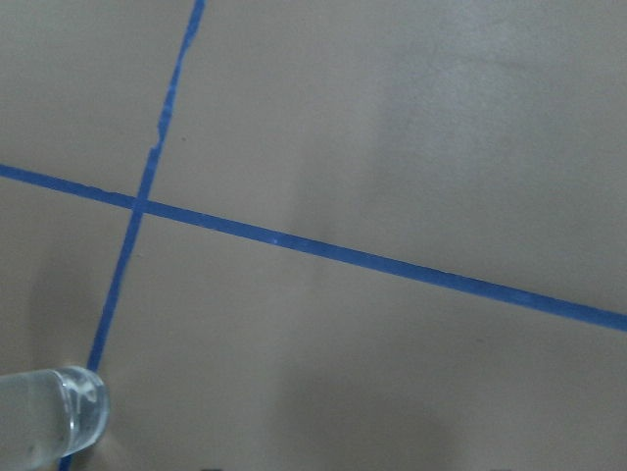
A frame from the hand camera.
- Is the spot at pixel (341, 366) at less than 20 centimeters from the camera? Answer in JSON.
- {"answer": false}
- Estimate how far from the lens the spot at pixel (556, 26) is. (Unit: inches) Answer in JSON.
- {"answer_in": 12}
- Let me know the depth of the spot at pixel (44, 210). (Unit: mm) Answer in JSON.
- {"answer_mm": 368}
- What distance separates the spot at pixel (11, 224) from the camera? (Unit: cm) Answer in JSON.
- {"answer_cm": 37}
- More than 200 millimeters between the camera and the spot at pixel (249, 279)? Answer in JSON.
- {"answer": true}
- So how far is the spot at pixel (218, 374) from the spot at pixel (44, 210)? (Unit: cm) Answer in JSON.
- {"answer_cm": 20}
